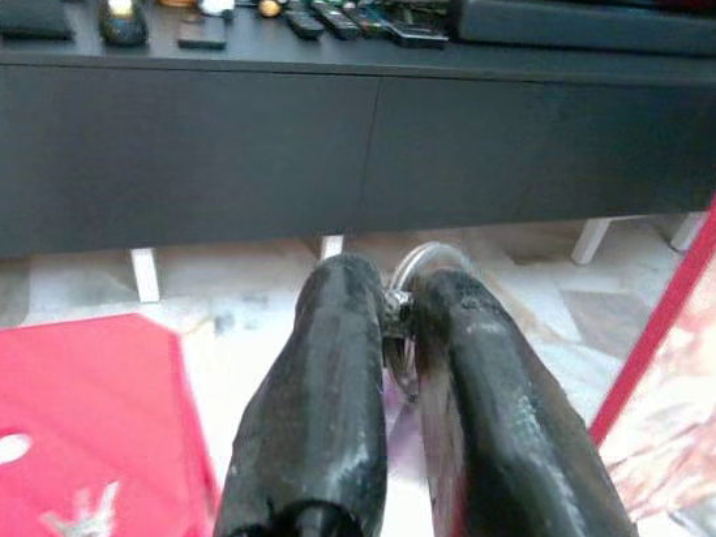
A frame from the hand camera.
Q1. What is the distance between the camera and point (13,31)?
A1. ~75.0cm.

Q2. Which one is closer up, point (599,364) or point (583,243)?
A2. Point (599,364).

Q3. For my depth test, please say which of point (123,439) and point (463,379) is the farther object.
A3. Point (123,439).

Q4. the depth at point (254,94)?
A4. ~83.8cm.

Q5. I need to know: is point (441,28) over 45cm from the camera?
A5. Yes.

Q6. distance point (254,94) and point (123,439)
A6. ~59.4cm.

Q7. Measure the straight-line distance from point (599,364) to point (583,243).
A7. ~39.9cm.

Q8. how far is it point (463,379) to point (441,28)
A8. ~110.8cm.

